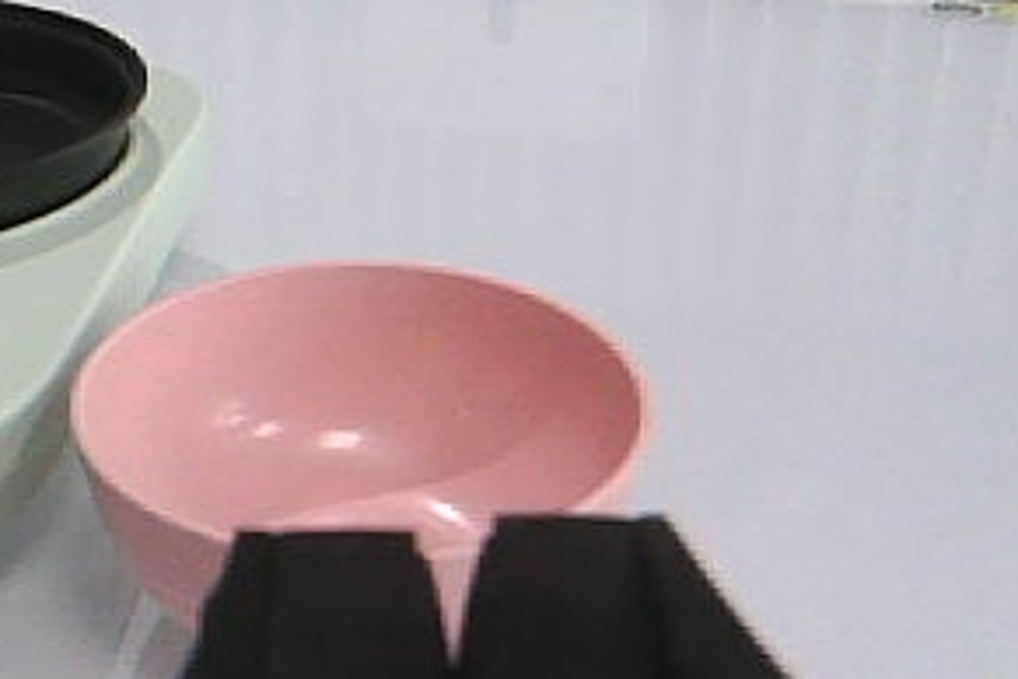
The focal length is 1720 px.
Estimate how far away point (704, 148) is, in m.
0.701
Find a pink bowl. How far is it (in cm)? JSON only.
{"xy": [428, 400], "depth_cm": 44.8}
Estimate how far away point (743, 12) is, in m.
0.869
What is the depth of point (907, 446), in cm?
49.8
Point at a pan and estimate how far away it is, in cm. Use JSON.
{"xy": [47, 85], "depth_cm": 57.3}
